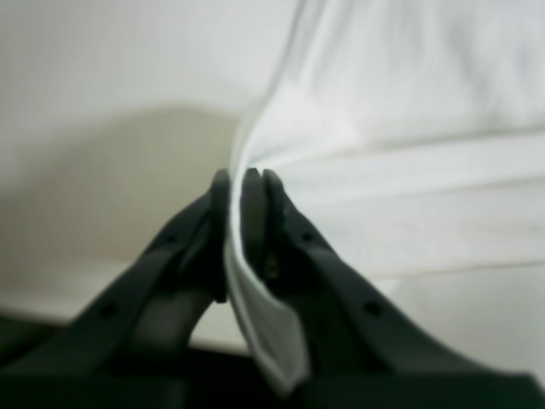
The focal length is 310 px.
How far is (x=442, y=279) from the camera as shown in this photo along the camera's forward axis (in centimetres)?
19.1

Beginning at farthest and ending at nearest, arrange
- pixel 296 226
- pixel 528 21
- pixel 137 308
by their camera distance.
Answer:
1. pixel 528 21
2. pixel 296 226
3. pixel 137 308

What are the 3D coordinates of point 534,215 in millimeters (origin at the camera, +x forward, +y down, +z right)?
(178, 6, 140)

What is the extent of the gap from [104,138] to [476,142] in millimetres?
242

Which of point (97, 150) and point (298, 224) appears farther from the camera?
point (97, 150)

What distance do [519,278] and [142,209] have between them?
0.243 m

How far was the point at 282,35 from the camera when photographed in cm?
20.6

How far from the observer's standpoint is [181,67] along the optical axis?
0.704 feet

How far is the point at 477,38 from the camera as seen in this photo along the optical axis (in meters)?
0.178

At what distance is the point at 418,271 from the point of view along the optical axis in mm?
193

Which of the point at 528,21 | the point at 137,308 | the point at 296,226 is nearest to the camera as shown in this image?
the point at 137,308

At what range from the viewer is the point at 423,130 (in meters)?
0.186

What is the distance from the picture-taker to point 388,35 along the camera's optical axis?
0.604ft

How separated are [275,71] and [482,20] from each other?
116mm

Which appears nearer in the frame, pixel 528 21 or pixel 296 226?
pixel 296 226

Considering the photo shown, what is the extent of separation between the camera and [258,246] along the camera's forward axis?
0.306 ft

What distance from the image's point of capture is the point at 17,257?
230mm

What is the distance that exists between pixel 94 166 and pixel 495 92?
26.2 centimetres

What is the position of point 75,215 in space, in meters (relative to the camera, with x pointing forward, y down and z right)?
(0.224, 0.008, -0.152)

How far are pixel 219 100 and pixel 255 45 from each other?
0.043 meters

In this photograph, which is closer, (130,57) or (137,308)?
(137,308)

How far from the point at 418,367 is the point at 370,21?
0.191 m

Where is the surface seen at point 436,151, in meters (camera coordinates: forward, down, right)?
(0.183, -0.030, 0.092)
